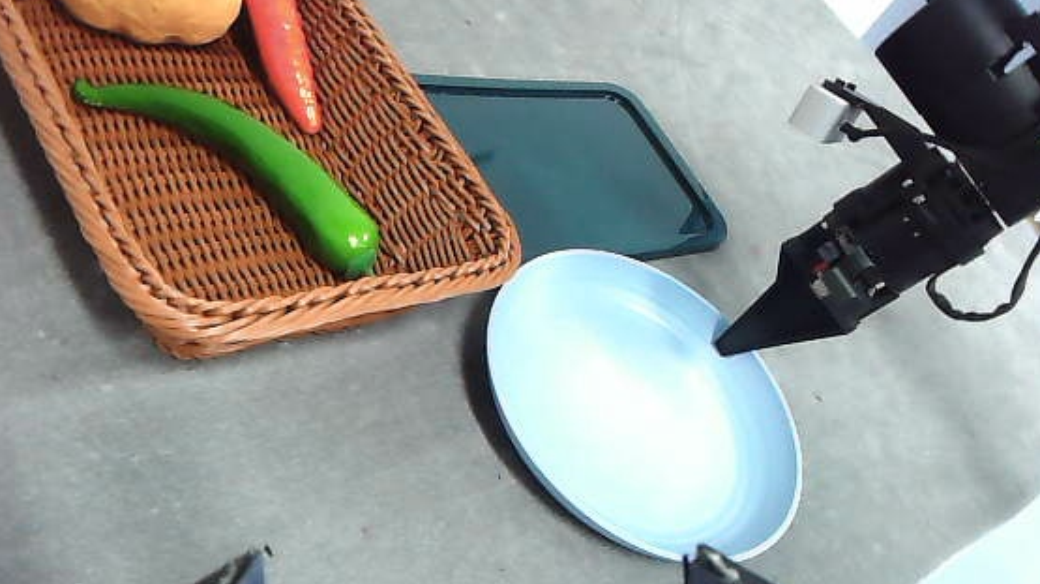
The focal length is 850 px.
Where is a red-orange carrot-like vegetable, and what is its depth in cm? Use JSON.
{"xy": [282, 40], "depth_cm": 45.1}
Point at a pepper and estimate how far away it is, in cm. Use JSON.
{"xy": [250, 154], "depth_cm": 40.6}
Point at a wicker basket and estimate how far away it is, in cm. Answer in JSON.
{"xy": [411, 283], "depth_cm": 36.8}
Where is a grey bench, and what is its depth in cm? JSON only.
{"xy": [148, 498], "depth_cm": 33.0}
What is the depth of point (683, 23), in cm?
80.0
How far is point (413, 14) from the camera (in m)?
0.603
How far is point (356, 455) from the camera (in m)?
0.383
